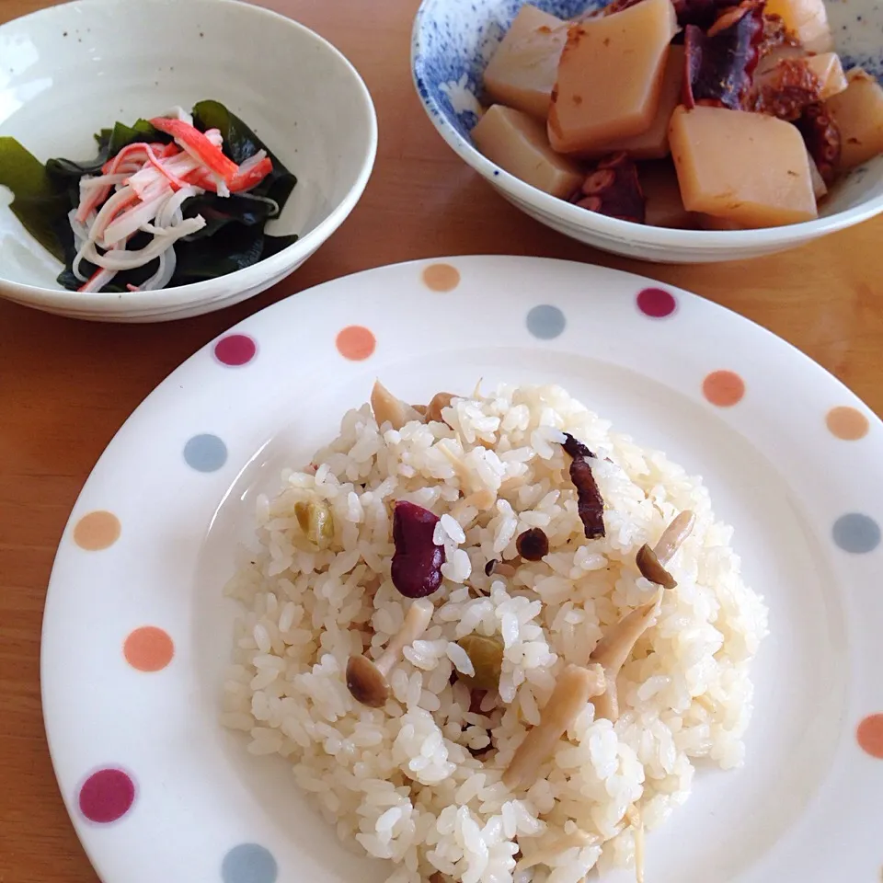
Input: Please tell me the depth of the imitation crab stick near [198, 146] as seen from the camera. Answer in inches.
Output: It's roughly 13.9 in from the lens.
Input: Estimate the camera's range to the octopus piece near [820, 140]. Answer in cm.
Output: Approximately 35.1 cm.
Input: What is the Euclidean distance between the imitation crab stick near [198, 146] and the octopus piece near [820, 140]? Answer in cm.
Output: Looks like 17.2 cm.
